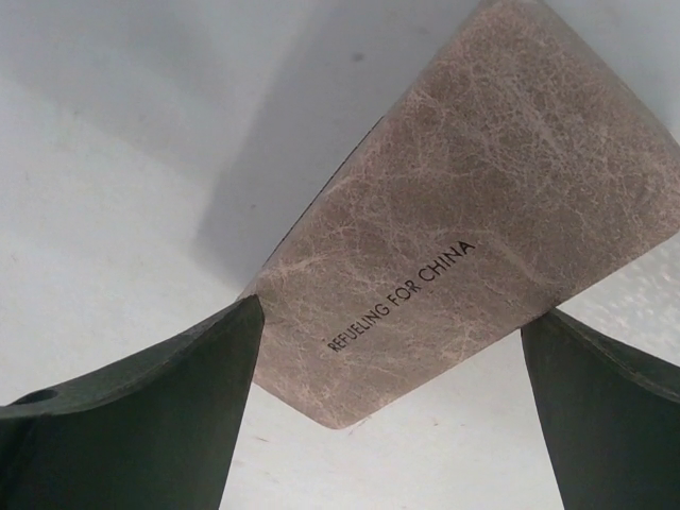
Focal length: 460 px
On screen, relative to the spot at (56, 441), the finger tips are higher.
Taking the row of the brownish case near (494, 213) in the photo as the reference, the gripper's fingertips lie below it.
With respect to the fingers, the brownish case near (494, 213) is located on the right.
